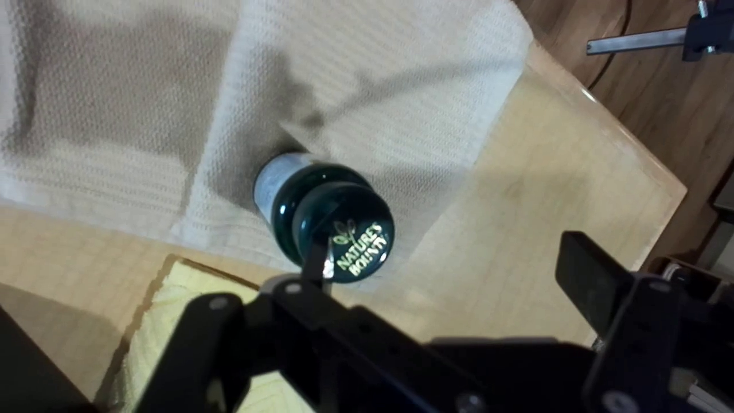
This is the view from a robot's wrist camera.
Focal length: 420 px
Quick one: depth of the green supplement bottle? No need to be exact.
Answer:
About 188 mm from the camera.
